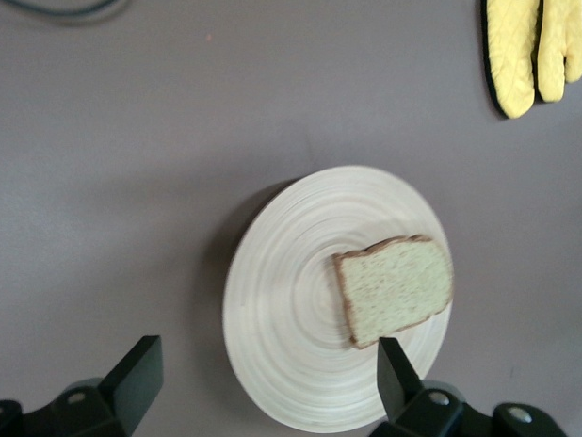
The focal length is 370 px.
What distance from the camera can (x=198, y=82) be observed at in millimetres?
371

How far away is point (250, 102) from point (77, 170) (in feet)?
0.603

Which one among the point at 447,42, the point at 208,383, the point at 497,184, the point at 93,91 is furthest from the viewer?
the point at 497,184

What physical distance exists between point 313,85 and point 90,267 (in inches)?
12.06

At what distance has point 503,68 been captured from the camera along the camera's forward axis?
1.801 feet

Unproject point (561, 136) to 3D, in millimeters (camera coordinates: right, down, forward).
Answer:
(485, -148, 646)

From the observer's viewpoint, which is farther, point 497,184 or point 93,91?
point 497,184

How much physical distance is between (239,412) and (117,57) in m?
0.388

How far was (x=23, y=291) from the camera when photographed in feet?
1.027

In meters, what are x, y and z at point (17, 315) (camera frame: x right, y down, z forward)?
(-0.235, 0.083, 0.311)

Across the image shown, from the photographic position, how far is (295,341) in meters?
0.412

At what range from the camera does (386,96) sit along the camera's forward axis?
0.475 metres

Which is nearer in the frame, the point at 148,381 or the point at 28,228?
the point at 148,381

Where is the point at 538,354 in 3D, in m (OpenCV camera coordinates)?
(0.441, 0.243, 0.641)

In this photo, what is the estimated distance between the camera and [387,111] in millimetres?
477

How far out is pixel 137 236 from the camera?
0.352 metres

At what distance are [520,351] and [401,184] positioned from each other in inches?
16.46

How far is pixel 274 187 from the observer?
415mm

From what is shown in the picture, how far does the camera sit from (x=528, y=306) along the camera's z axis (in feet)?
2.046

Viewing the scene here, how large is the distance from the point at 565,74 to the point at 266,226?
62.1 cm

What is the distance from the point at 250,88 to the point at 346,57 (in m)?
0.134

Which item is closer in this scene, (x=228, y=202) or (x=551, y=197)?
(x=228, y=202)

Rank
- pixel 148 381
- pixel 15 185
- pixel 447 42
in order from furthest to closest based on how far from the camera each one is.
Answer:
pixel 447 42
pixel 15 185
pixel 148 381
